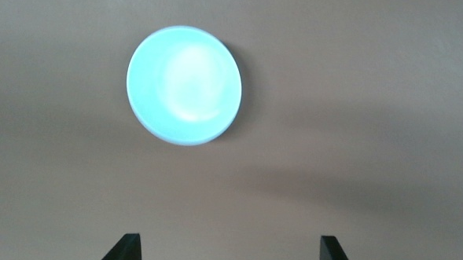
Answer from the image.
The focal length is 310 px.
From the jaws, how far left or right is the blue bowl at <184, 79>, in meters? left: 0.067 meters
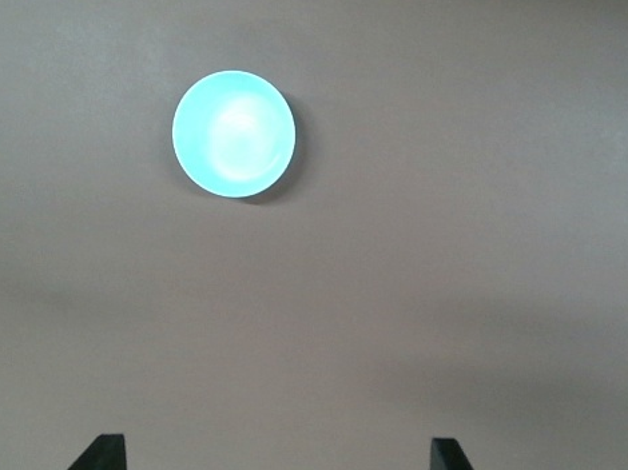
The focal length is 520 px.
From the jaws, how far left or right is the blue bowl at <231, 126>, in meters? left: 0.074 meters
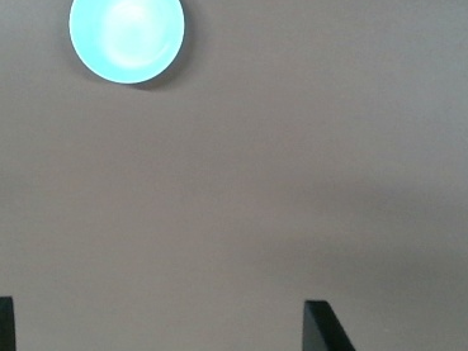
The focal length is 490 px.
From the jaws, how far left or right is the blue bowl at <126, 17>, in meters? left: 0.063 meters
